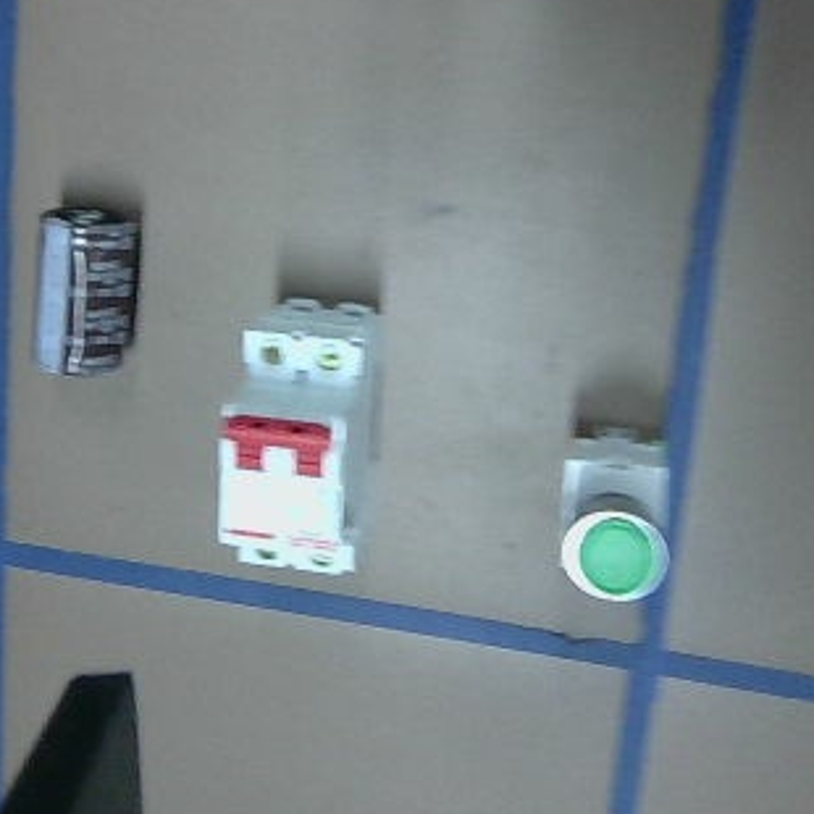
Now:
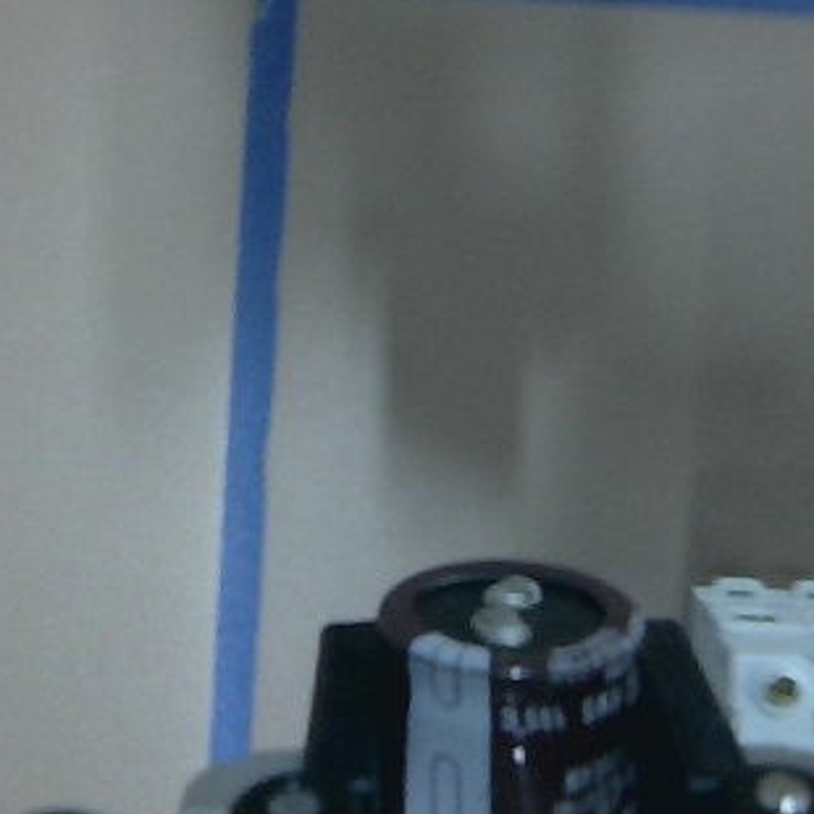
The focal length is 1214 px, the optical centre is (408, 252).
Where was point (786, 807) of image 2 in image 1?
on the gripper
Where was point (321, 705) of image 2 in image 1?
on the gripper
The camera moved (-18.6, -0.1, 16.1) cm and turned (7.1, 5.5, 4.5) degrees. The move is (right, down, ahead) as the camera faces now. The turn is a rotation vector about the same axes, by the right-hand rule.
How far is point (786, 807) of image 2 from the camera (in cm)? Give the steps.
In image 1: it moves with the camera, so can't triangulate
Depth by eye ≈ 11.0 cm
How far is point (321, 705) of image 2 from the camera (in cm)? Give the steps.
In image 1: it moves with the camera, so can't triangulate
Depth by eye ≈ 13.6 cm
